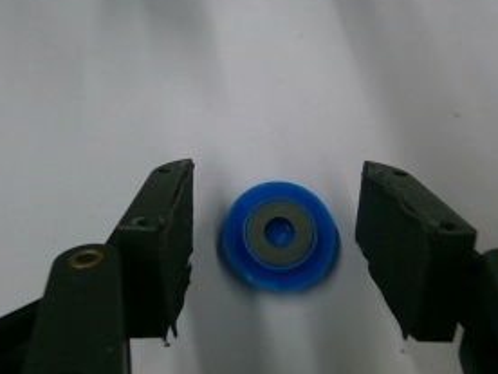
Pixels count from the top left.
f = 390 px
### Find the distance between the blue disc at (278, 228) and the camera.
~10.3 cm

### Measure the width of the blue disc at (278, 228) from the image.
~3.0 cm

